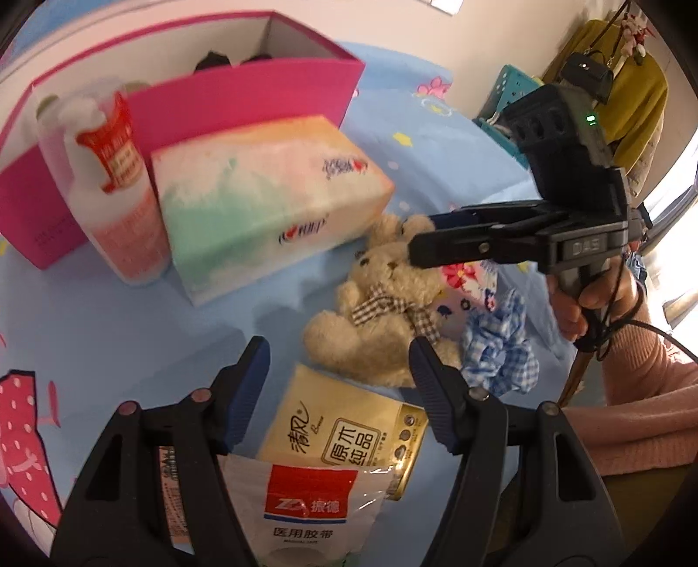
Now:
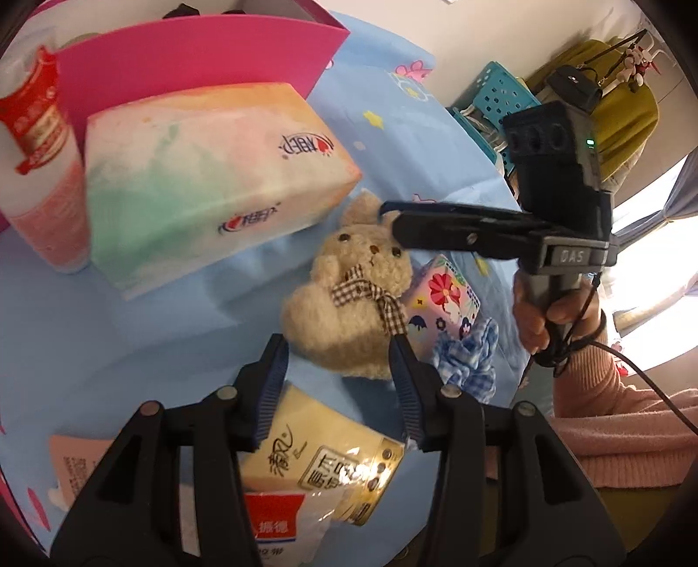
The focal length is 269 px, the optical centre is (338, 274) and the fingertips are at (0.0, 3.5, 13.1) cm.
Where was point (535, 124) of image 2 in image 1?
[534, 112]
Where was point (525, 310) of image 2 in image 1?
[561, 300]
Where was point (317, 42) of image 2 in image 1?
[340, 77]
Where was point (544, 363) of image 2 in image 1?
[586, 349]
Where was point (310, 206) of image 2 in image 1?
[355, 217]
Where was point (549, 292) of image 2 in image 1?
[579, 279]
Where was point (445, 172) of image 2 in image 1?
[476, 180]
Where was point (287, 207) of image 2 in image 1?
[334, 219]
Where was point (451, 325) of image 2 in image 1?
[475, 301]
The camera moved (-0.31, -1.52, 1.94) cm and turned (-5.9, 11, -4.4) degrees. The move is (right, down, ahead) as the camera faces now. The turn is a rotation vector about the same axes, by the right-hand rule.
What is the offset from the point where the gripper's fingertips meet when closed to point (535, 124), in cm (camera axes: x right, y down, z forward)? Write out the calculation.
Match in image 1: (534, 112)
Lens distortion: too large to triangulate
Depth by eye ≈ 12.6 cm
Right of the camera ≈ 13.6 cm
Down from the camera ≈ -10.3 cm
From the fingertips = (right, down, depth) - fingertips = (13.6, -10.3, 12.6) - (0.0, 3.5, 13.1) = (13.6, -13.8, -0.5) cm
Would closing now pinch that exact spot? no
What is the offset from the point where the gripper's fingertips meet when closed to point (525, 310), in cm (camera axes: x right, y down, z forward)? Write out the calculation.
Match in image 1: (561, 300)
Lens distortion: too large to triangulate
Depth by eye ≈ 15.4 cm
Right of the camera ≈ 13.1 cm
Down from the camera ≈ 2.6 cm
From the fingertips = (right, down, depth) - fingertips = (13.1, 2.6, 15.4) - (0.0, 3.5, 13.1) = (13.1, -0.9, 2.3) cm
Would closing now pinch that exact spot? no
